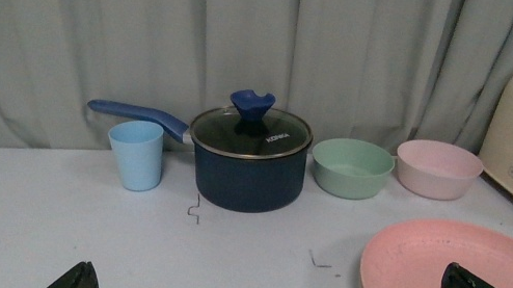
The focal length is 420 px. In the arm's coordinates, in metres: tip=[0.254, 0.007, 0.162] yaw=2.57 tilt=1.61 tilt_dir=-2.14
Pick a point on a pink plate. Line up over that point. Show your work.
Pink plate: pixel (410, 282)
Going straight down, the gripper lands: below the picture
Gap right in the picture ~ 0.202 m
Gap up in the picture ~ 0.257 m
Picture right, in the arm's axes = (cos(yaw), sin(yaw)) = (cos(2.57), sin(2.57)) = (-0.841, 0.541)
Picture up, in the arm's axes = (-sin(yaw), cos(yaw)) = (-0.541, -0.841)
Move = gap right * picture right + gap up * picture up = 0.202 * (-0.841, 0.541) + 0.257 * (-0.541, -0.841) = (-0.309, -0.107) m
Target = tip + move = (0.254, 0.007) + (-0.309, -0.107) = (-0.055, -0.100) m
Length of the move = sqrt((-0.309)**2 + (-0.107)**2) = 0.327 m
Lined up before the move (within 0.02 m)? 0.327 >= 0.02, so no
